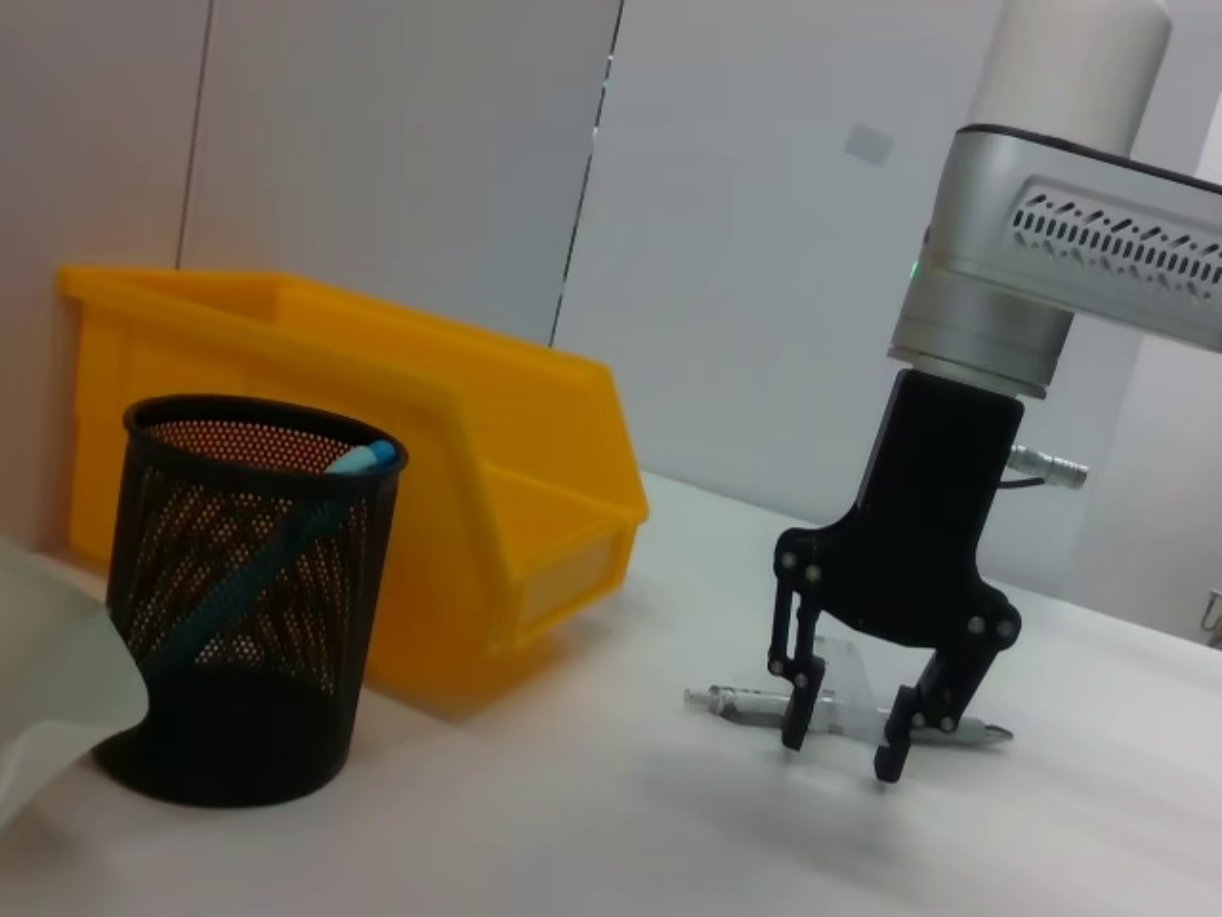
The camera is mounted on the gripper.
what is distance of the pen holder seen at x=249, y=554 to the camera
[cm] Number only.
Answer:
32.2
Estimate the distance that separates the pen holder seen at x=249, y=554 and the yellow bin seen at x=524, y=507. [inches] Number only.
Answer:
8.6
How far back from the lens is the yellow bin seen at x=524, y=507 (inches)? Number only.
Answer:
21.0
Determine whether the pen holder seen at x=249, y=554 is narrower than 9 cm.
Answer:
yes
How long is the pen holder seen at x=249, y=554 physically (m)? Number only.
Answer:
0.129
